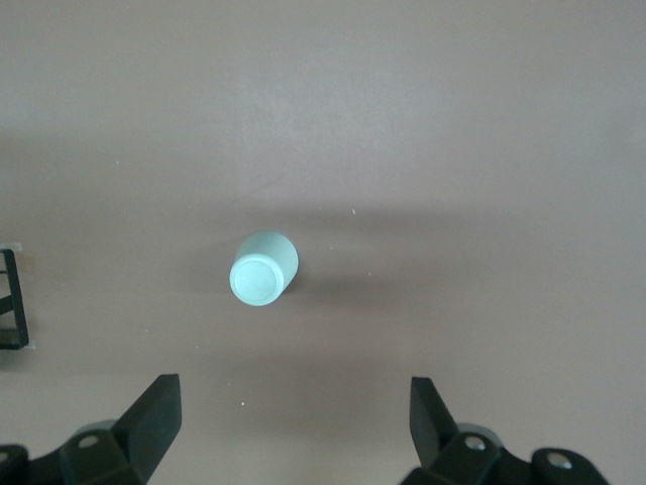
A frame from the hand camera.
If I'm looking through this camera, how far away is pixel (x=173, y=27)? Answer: 42.8 cm
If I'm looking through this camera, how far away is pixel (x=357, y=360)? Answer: 51.0 cm
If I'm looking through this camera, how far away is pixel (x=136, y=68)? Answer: 43.8 cm
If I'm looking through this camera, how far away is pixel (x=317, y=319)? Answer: 49.9 cm
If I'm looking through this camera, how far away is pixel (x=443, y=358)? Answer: 50.7 cm
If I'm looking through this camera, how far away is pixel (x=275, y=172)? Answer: 46.0 cm
